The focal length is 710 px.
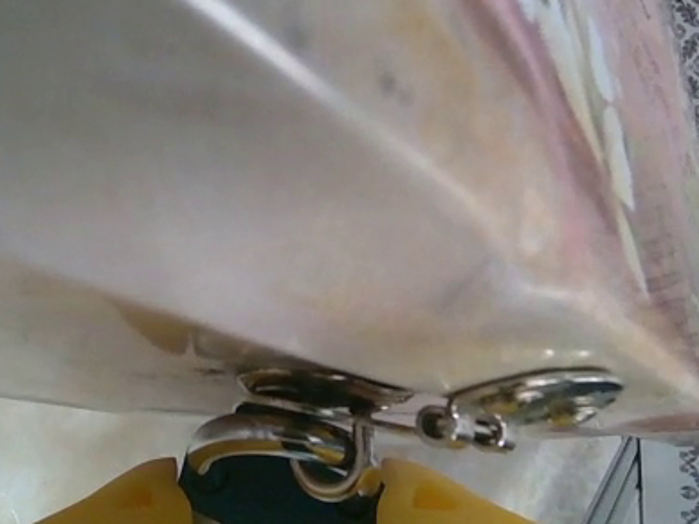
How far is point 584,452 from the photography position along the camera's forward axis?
53.3 centimetres

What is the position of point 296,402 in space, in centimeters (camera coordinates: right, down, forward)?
(-0.6, 1.5, 7.4)

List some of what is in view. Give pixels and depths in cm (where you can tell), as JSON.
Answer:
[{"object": "padlock", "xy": [263, 505], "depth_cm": 7.9}, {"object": "pink tin", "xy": [256, 76]}]

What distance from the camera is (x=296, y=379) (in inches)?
2.80

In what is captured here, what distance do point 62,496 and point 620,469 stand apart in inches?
22.72

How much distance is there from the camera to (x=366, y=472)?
8.0 cm

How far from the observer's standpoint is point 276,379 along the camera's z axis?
0.235ft

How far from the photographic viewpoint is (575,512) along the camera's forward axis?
0.51 metres

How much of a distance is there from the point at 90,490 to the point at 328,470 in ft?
0.32

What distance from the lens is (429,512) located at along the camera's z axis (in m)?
0.08

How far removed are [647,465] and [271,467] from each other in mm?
708

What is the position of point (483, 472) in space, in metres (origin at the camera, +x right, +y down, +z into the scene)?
(0.066, 0.105, 0.363)

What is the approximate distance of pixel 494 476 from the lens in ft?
1.23

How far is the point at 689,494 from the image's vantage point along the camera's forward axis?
27.20 inches
